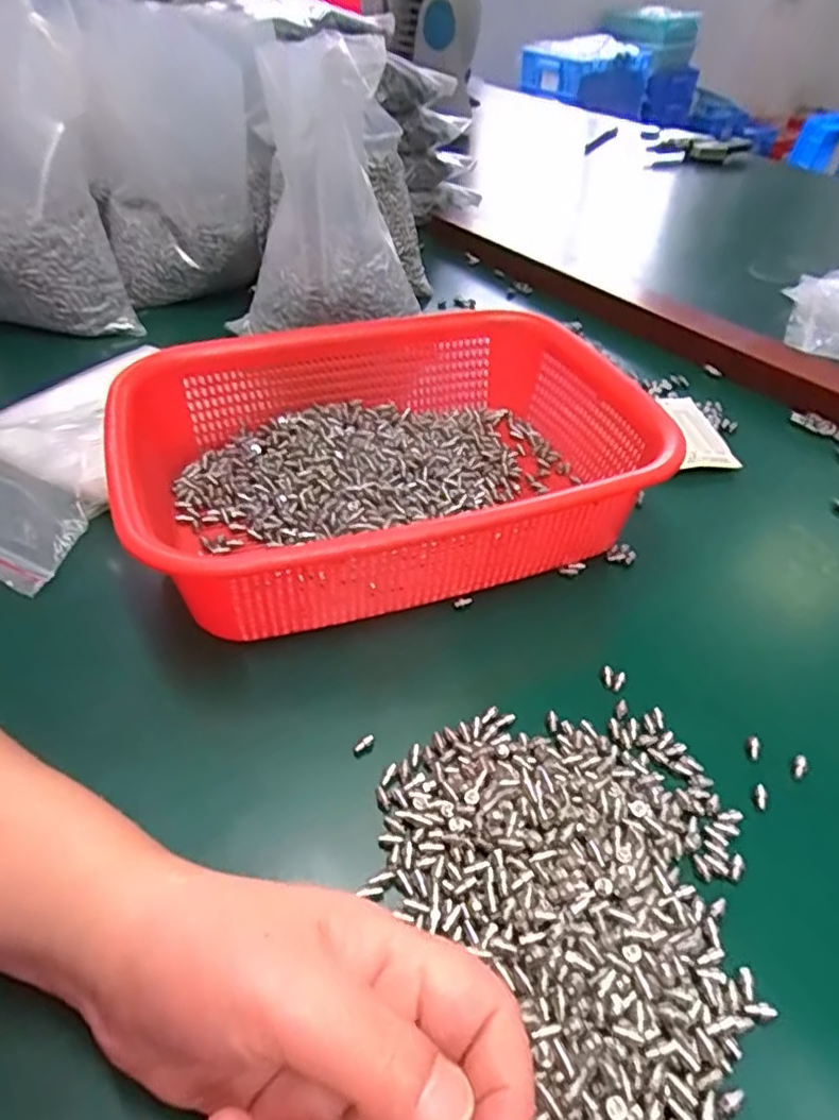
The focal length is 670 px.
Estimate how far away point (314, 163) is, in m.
0.438
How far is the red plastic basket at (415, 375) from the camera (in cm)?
39.0
